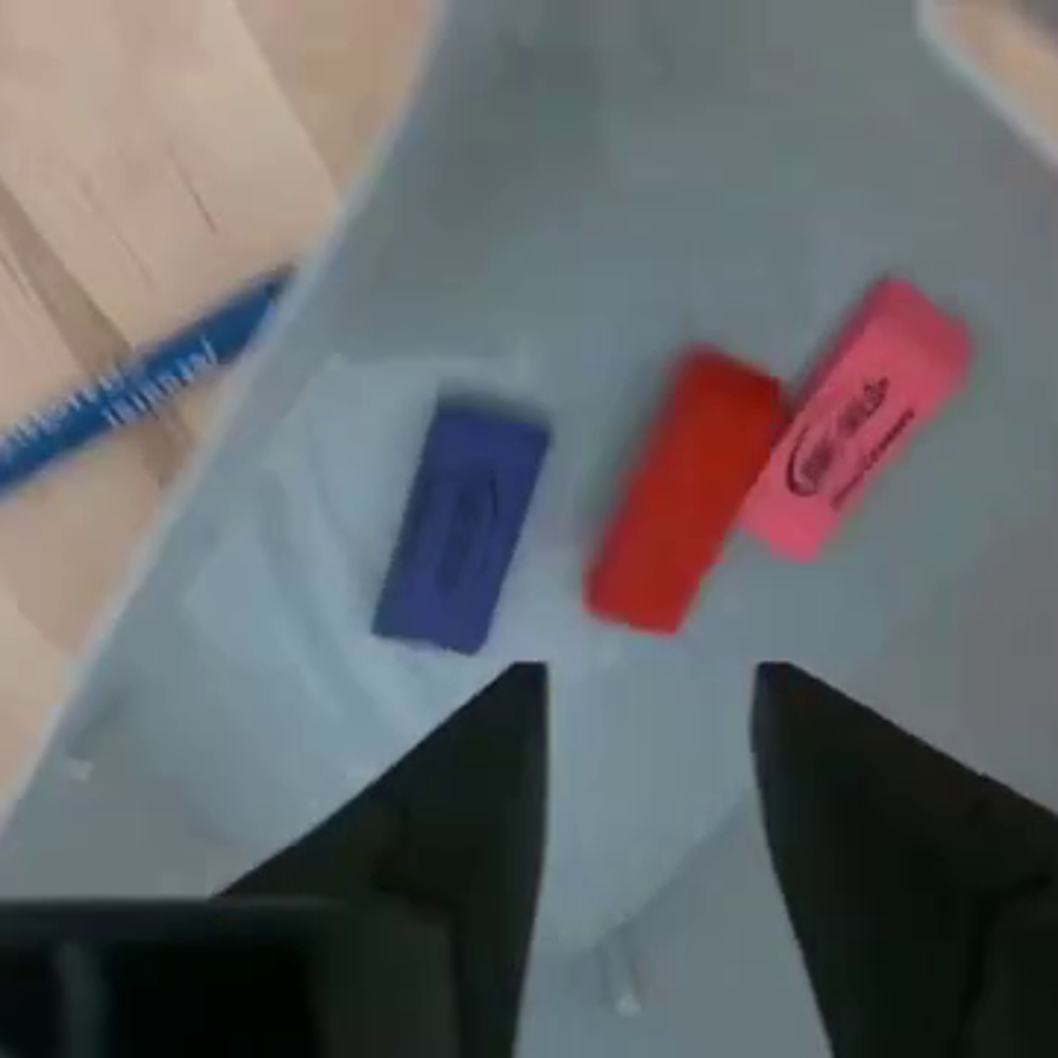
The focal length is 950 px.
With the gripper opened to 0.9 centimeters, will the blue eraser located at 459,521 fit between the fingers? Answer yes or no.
No

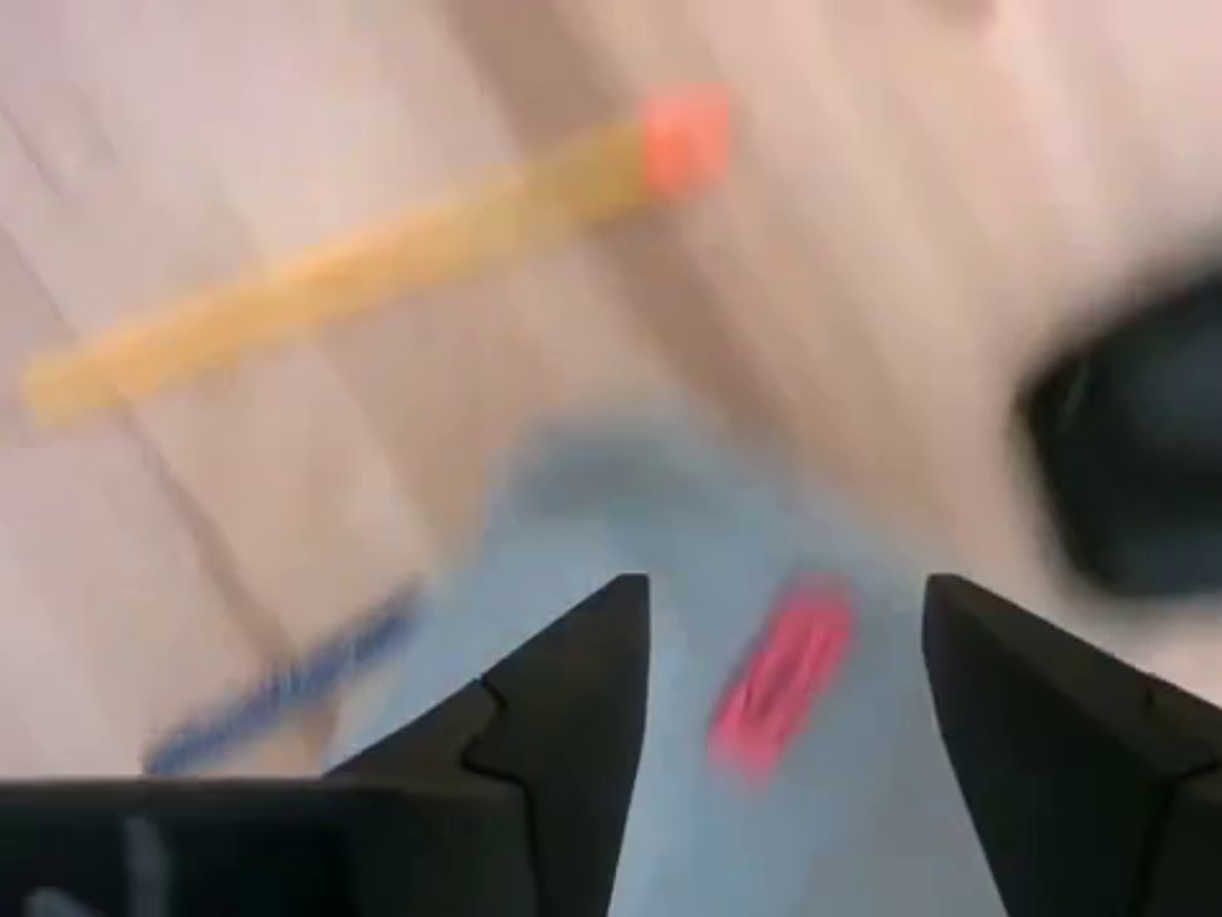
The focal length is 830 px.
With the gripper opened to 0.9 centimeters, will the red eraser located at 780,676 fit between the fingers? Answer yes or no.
No

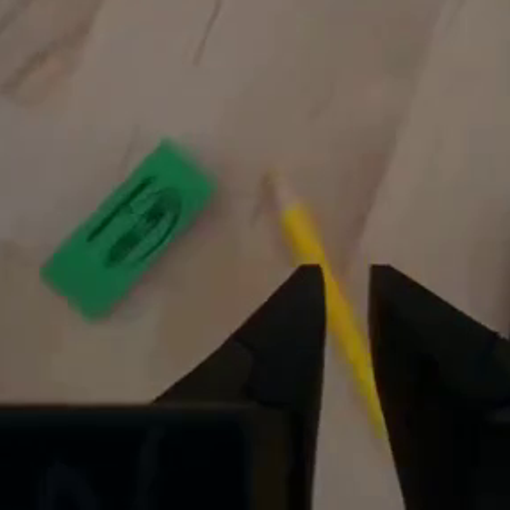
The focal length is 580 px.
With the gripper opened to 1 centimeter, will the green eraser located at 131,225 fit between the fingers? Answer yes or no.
No

